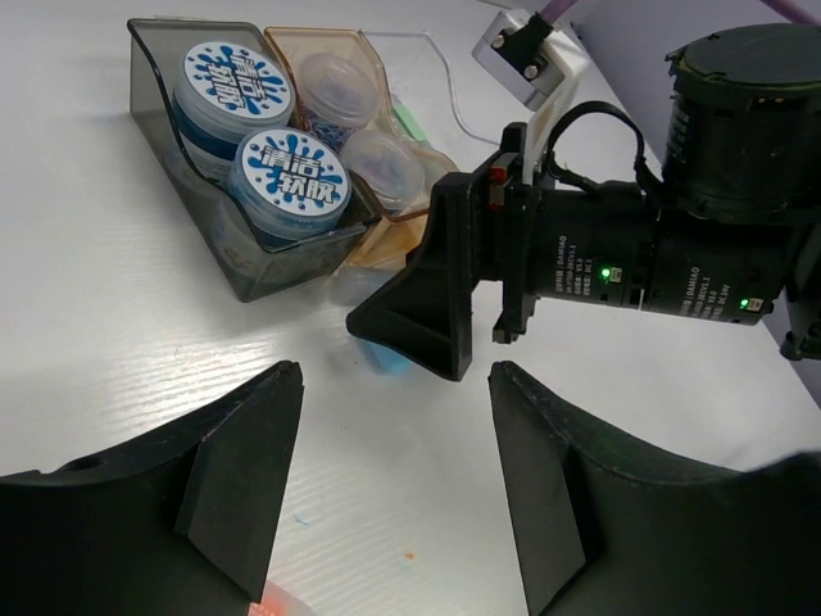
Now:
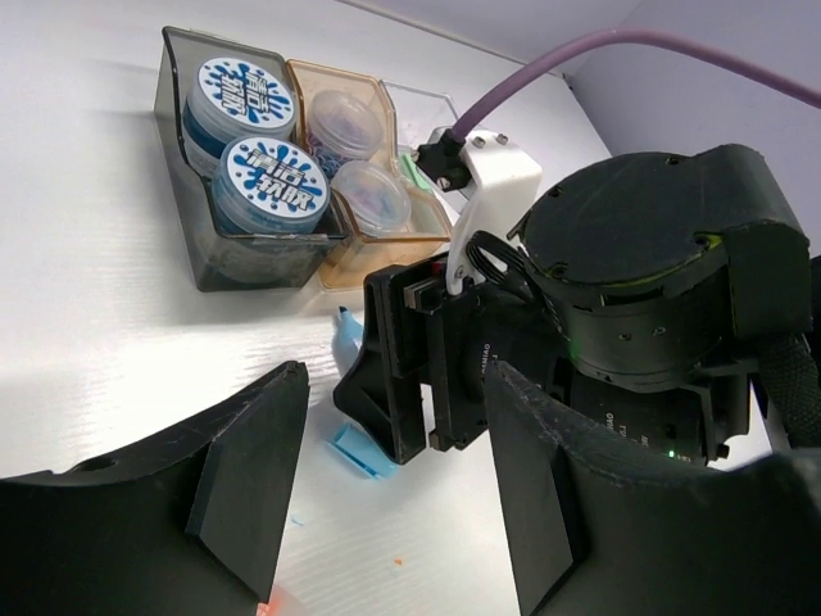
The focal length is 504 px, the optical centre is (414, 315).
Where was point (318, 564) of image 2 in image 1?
[326, 563]
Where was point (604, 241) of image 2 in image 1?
moved
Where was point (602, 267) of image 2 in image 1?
moved
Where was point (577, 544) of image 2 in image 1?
on the gripper
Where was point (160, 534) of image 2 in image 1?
on the gripper
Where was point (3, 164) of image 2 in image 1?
out of view
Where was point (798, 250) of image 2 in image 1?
moved
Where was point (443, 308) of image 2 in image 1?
moved
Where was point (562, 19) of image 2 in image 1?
out of view
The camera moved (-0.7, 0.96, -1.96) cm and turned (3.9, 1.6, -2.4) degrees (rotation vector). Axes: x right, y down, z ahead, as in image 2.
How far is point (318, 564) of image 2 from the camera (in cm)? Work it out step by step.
Same point in image 1: (326, 563)
Lens distortion: small
With the camera's turn undone = (326, 563) rotated by (-3.9, -1.6, 2.4) degrees = (296, 604)
Parallax in y = 604 - 564 = 40 px
Pixels from centre = 604 - 315 = 289 px
Depth = (focal length * move down - pixels from centre * move ahead) / parallax = (504 * 0.96 - 289 * (-1.96)) / 40 = (483.84 - (-566.44)) / 40 = 1050.28 / 40 = 26.3 cm
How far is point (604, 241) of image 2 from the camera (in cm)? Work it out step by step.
Same point in image 1: it moved, so can't triangulate
Depth by eye ~ 14.1 cm
